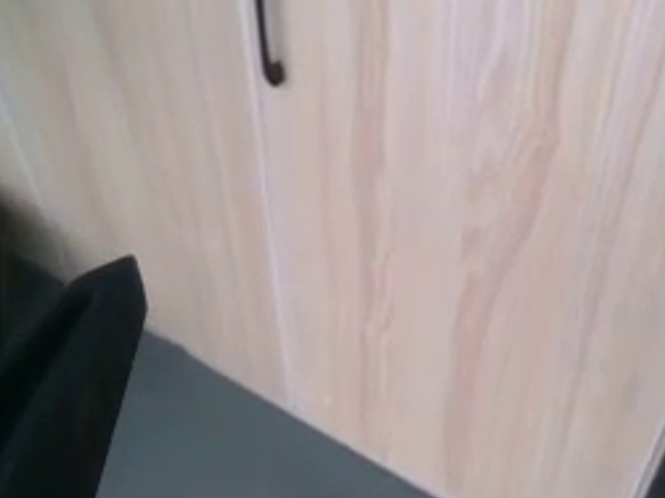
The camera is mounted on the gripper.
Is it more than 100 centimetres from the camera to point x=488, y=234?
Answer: no
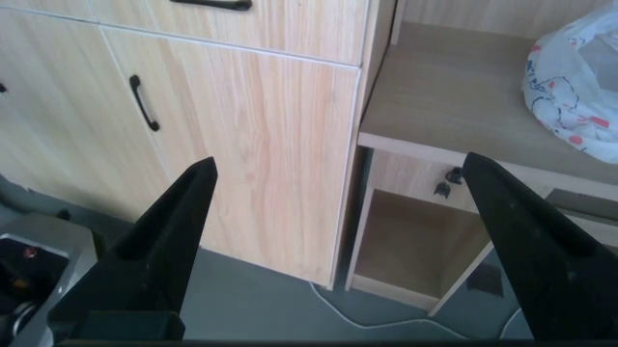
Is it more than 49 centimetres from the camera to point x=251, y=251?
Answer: yes
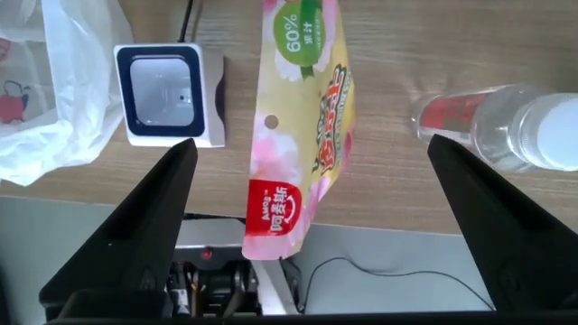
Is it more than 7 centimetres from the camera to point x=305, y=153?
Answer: yes
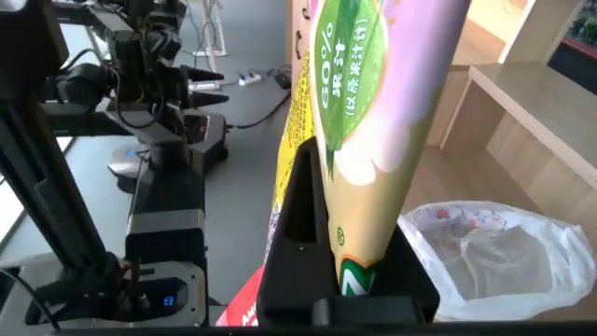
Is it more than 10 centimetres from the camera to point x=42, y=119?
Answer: yes
